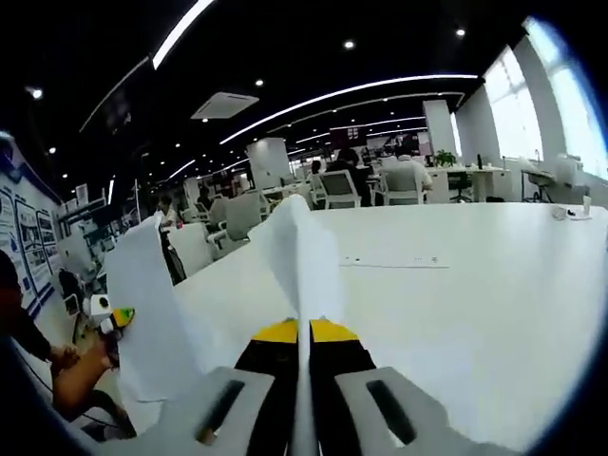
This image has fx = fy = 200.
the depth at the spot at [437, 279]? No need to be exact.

0.33m

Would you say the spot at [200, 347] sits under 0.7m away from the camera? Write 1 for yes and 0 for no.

1

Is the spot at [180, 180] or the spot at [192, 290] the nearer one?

The spot at [192, 290]

